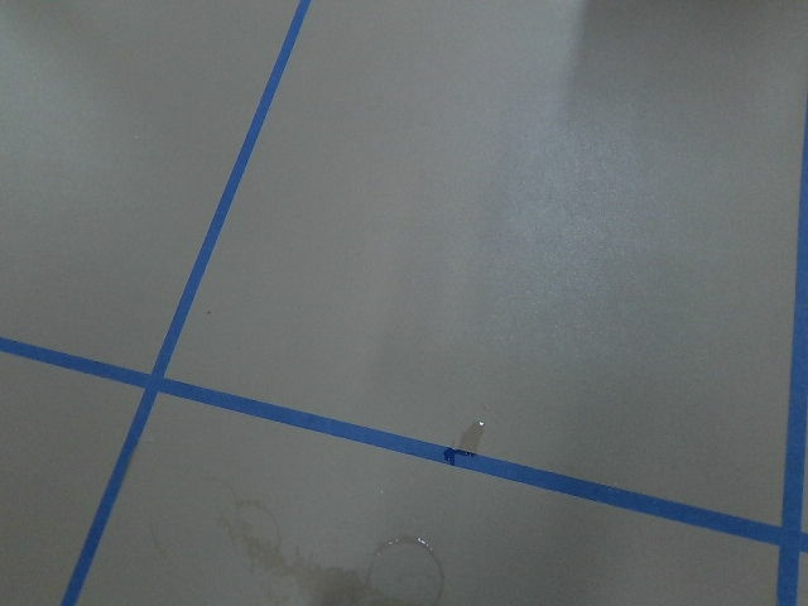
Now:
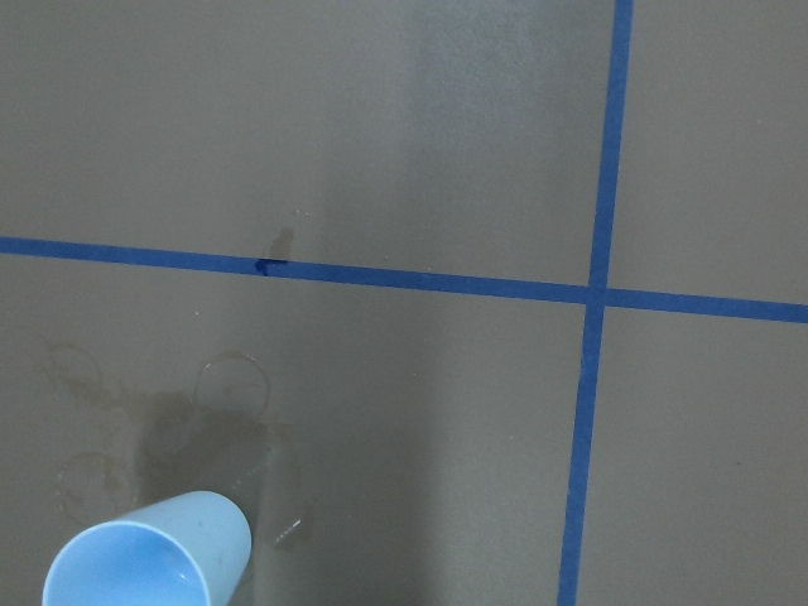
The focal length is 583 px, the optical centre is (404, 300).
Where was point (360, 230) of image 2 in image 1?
[549, 435]
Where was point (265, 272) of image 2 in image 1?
[452, 461]
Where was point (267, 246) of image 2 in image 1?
[456, 437]
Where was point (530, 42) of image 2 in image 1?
[719, 287]
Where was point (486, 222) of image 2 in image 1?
[675, 446]
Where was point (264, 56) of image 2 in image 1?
[474, 270]
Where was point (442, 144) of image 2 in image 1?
[633, 366]
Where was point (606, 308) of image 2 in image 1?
[801, 554]
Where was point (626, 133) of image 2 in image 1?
out of view
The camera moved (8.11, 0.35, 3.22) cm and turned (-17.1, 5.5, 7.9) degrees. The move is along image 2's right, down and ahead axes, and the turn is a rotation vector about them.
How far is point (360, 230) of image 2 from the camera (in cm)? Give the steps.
In image 1: (549, 435)
Lens distortion: small
With the camera's turn undone = (549, 435) rotated by (17.1, -5.5, -7.9) degrees = (493, 242)
Disparity in x = 493 - 360 = 133 px
Pixels from centre = 493 - 404 = 89 px
Depth = (focal length * move right - pixels from centre * move ahead) / disparity = (583 * 8.11 - 89 * 3.22) / 133 = (4728.13 - 286.58) / 133 = 4441.55 / 133 = 33.4 cm
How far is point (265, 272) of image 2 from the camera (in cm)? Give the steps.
In image 1: (452, 461)
Lens distortion: small
With the camera's turn undone = (452, 461) rotated by (17.1, -5.5, -7.9) degrees = (404, 279)
Disparity in x = 404 - 265 = 139 px
Pixels from centre = 404 - 404 = 0 px
Depth = (focal length * move right - pixels from centre * move ahead) / disparity = (583 * 8.11 - 0 * 3.22) / 139 = (4728.13 - 0) / 139 = 4728.13 / 139 = 34.0 cm
